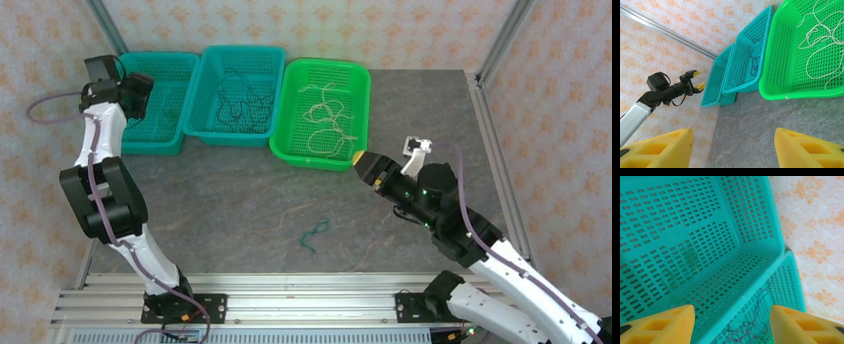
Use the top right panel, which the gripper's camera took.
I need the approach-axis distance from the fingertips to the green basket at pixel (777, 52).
15.5 in
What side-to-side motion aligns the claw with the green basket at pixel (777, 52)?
Right by 5.9 in
